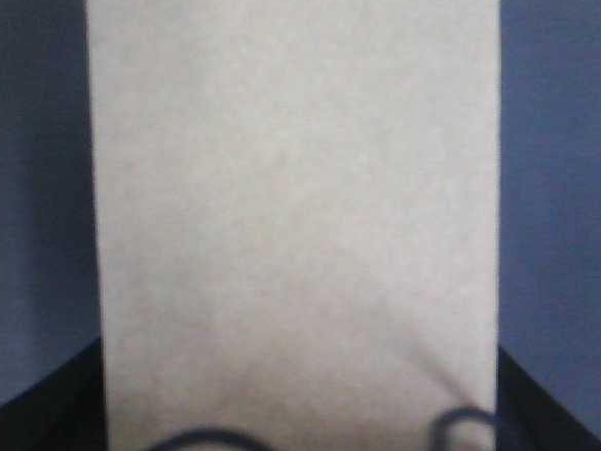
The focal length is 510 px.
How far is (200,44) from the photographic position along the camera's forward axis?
0.078m

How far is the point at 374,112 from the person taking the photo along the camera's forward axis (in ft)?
0.261

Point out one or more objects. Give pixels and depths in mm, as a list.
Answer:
- package (295, 204): 81 mm

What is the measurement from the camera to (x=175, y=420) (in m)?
0.077

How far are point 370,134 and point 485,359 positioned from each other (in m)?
0.039

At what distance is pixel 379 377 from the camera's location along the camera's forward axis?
0.079m

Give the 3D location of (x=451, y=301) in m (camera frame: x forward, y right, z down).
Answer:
(0.079, 0.023, 0.012)

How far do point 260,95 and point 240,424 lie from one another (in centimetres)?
5.1

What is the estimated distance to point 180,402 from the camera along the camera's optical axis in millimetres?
78

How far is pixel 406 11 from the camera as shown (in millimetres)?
77

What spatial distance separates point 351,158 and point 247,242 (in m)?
0.022

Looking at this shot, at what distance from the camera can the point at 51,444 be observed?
0.072m

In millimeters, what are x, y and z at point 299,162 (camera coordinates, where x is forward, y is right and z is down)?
(82, 0, -10)

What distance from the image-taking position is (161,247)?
0.080 metres
